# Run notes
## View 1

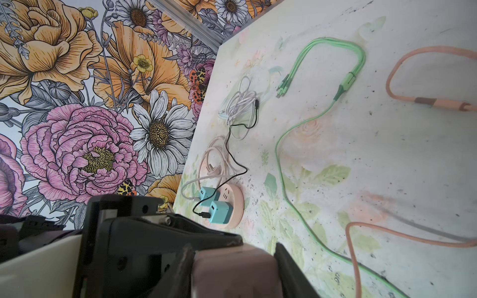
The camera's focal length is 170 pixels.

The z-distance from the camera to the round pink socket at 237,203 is 37.7 centimetres.
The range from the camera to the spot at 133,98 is 63.7 centimetres.
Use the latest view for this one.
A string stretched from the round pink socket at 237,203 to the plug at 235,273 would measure 30.7 centimetres.
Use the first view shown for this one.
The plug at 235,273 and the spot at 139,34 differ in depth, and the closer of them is the plug at 235,273.
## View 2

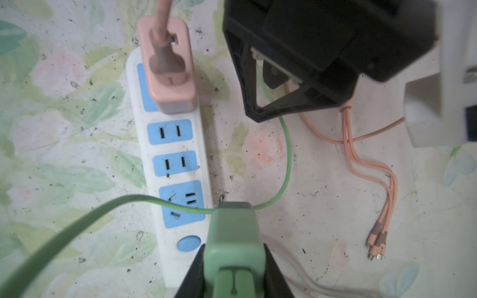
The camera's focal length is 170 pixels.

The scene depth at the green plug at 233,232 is 7.5 centimetres.
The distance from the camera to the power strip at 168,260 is 14.2 centimetres.
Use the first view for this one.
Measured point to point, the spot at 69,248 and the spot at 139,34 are 74.3 centimetres apart.
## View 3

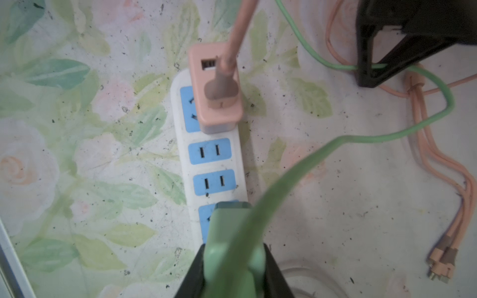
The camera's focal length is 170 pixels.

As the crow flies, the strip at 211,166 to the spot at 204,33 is 12.1 centimetres.
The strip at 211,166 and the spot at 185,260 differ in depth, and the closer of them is the strip at 211,166.
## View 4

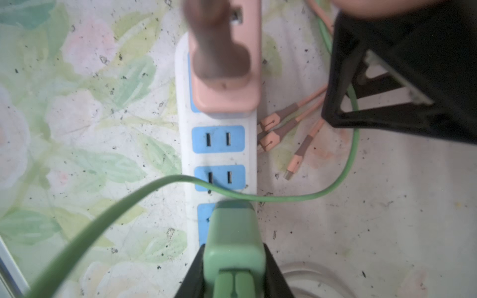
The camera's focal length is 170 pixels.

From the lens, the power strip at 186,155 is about 10.7 centimetres away.
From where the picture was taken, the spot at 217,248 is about 6.6 centimetres away.
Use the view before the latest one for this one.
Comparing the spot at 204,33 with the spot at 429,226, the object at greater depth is the spot at 429,226.
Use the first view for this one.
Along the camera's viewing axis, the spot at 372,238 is 20.2 centimetres out.
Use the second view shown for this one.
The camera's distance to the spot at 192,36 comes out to 15.9 centimetres.
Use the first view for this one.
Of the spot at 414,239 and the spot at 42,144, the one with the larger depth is the spot at 42,144.
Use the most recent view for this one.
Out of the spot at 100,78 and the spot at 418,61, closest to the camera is the spot at 418,61.
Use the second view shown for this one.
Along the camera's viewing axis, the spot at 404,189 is 24.4 centimetres out.
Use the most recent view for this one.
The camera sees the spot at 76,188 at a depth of 13.6 centimetres.
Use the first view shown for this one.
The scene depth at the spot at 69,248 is 10.5 centimetres.
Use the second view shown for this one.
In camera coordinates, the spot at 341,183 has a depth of 21.6 centimetres.
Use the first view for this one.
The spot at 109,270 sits 10.2 centimetres from the camera.
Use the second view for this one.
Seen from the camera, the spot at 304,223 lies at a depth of 20.7 centimetres.
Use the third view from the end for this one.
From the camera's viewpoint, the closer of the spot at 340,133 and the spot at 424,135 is the spot at 424,135.
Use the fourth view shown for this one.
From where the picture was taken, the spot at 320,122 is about 13.9 centimetres away.
